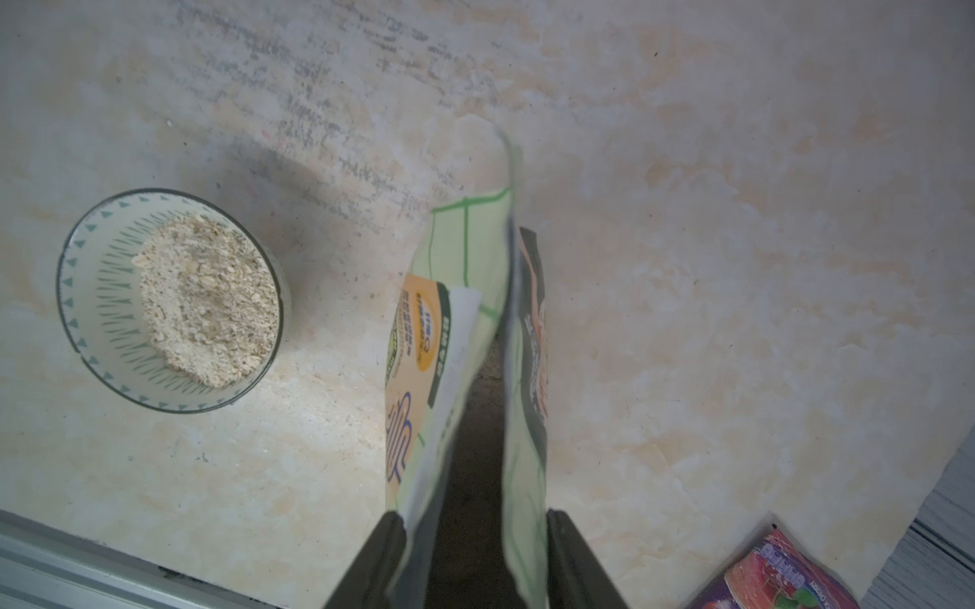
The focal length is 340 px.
| estimated depth of the breakfast bowl at <84, 295> | 19 cm |
| the oats at <208, 301> width estimate | 8 cm |
| sensor-to-oats at <208, 301> distance | 20 cm |
